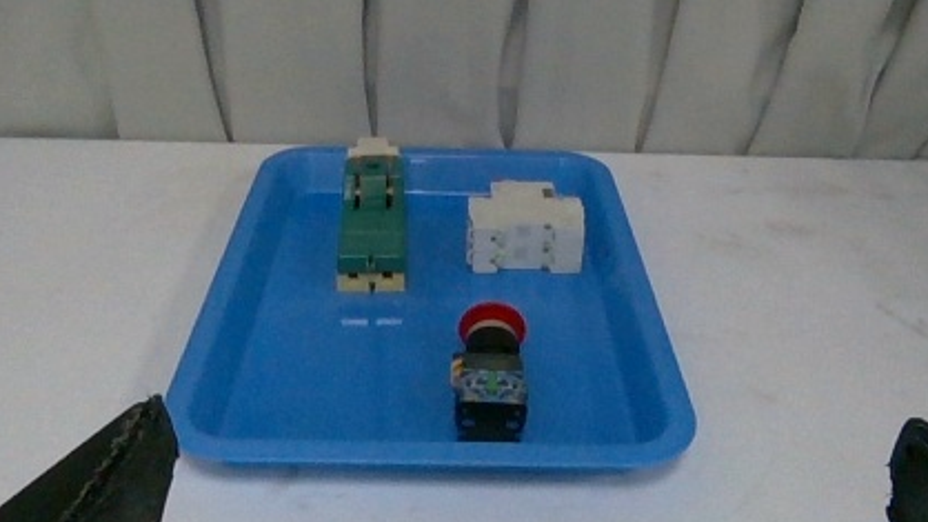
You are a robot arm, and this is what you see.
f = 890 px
1. Shove the green-and-cream switch block seen at (376, 218) away from the white terminal block seen at (527, 232): does it go right or left in this picture?
left
2. Poking the blue tray seen at (265, 389) so it moves away from the image's vertical centre line: left or right side?
right
3. Viewing this image upside down (turned, not mirrored), which side of the white terminal block seen at (527, 232) is the green-and-cream switch block seen at (376, 218) on, left or right?
right
